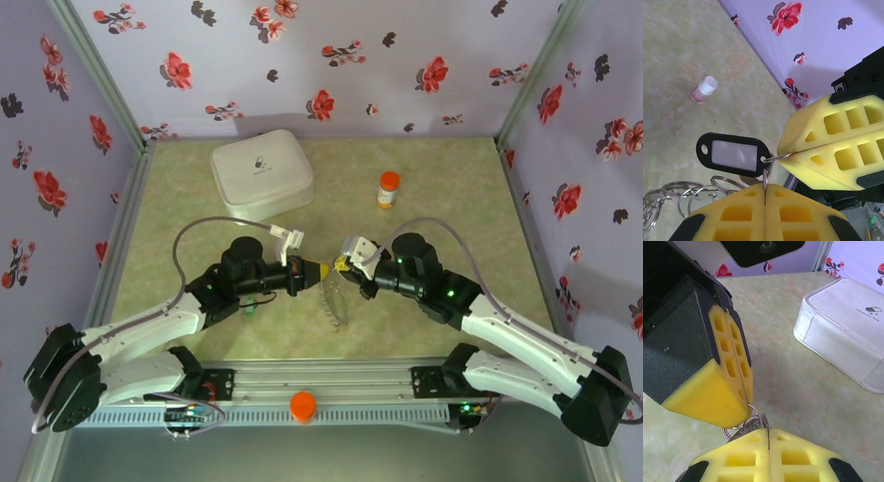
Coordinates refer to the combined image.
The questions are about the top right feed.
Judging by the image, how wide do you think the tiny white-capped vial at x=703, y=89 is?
About 2.6 centimeters
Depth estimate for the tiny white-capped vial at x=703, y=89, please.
About 34.3 centimeters
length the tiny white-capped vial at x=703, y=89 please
About 5.7 centimeters
